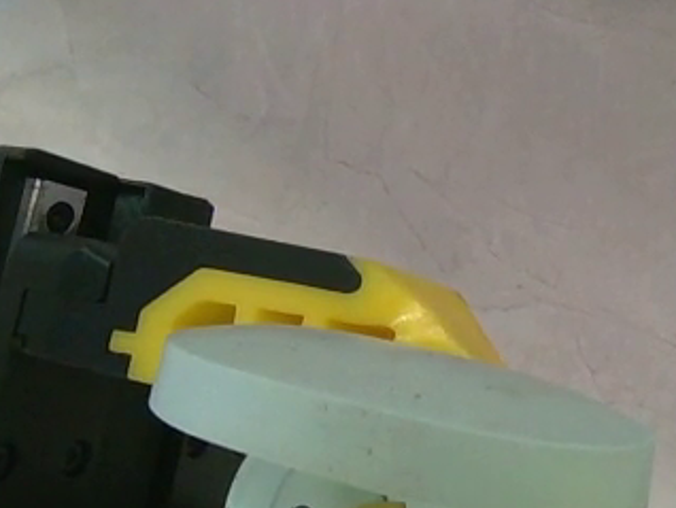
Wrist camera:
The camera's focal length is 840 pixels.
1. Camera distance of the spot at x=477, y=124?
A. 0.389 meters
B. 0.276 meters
A
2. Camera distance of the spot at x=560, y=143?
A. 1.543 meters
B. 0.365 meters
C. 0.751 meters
B
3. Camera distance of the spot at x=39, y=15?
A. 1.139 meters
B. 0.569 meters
B
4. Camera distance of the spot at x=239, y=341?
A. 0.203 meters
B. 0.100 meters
B
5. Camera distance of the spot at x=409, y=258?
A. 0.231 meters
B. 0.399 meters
B
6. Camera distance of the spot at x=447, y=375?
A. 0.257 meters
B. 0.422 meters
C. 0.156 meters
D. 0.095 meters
D
